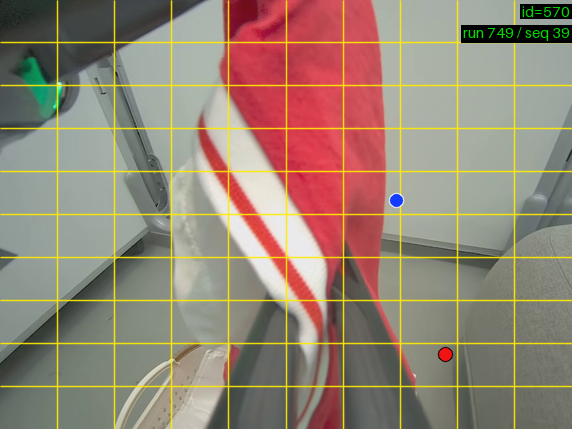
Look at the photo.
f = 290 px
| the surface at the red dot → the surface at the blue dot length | 13.1 inches |
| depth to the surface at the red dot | 21.2 inches |
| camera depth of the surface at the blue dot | 26.3 inches |
